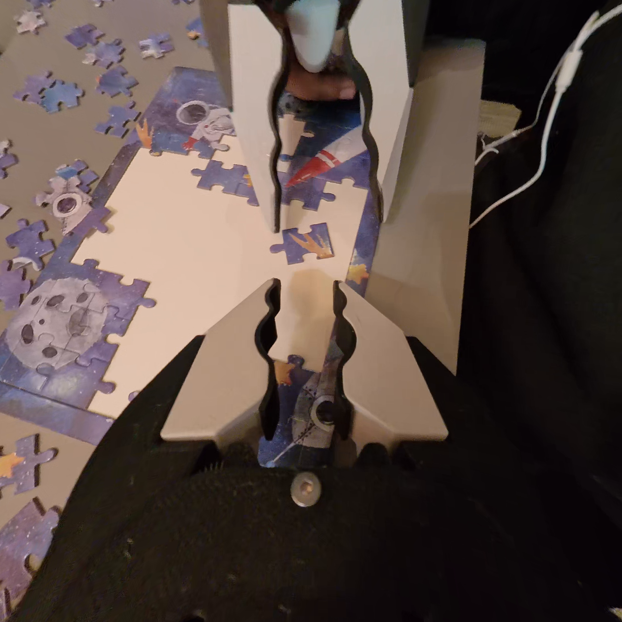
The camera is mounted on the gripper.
Work out how far the spot at (419, 166) is from the spot at (9, 62).
A: 19.4 cm
B: 40.1 cm
C: 82.8 cm
B
please estimate depth for the spot at (9, 62)
A: 25.4 cm
B: 43.0 cm
C: 73.1 cm
A
Depth of the spot at (40, 112) from the viewer?
A: 13.2 cm
B: 7.5 cm
C: 4.3 cm
D: 23.0 cm
D
What's the range from the camera to the spot at (419, 166)?
A: 29.4 cm
B: 19.7 cm
B
camera distance: the spot at (141, 152) less than the spot at (136, 320)?
A: No
B: Yes
A
